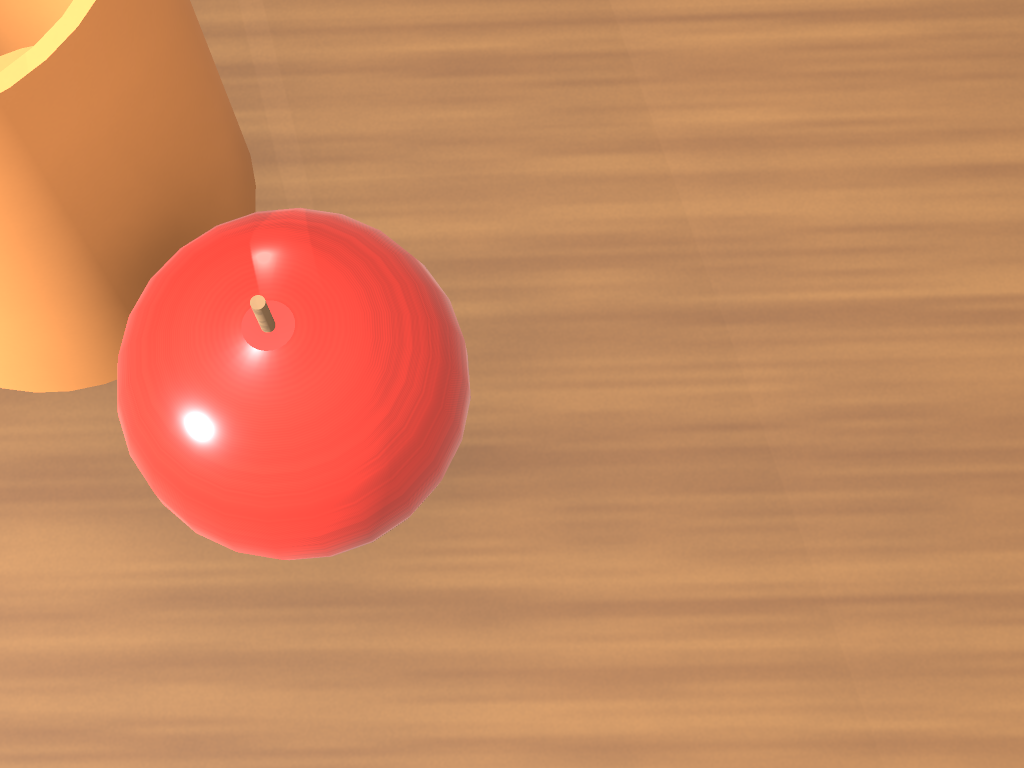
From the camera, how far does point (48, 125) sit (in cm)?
31.2

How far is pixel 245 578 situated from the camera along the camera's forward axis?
1.262 ft

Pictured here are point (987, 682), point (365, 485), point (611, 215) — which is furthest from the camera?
point (611, 215)

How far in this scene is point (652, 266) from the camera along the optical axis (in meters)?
0.402

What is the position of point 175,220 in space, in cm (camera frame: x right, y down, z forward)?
(-5.9, -2.9, 36.5)

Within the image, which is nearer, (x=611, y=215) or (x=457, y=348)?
(x=457, y=348)

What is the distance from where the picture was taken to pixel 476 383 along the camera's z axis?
39.5cm

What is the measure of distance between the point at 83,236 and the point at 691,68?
0.441 feet

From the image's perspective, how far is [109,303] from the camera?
0.370 m

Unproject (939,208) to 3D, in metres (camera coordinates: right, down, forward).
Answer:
(0.083, -0.034, 0.402)

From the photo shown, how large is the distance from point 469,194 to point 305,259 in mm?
70

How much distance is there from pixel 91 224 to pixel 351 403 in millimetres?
53

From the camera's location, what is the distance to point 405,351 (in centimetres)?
34.5

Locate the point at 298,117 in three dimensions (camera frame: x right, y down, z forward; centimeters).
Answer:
(-4.3, -5.4, 41.7)

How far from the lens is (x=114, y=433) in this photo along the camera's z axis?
15.59 inches

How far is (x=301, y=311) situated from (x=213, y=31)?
0.107 m

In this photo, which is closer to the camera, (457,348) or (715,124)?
(457,348)

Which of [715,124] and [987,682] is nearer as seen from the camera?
[987,682]

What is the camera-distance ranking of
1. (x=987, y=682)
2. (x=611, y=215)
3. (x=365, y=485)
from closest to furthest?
1. (x=365, y=485)
2. (x=987, y=682)
3. (x=611, y=215)

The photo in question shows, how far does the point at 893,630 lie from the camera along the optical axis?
14.76 inches

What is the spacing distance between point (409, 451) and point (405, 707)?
55mm

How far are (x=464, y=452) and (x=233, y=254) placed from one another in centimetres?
6.7

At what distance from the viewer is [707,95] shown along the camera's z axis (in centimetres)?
41.3
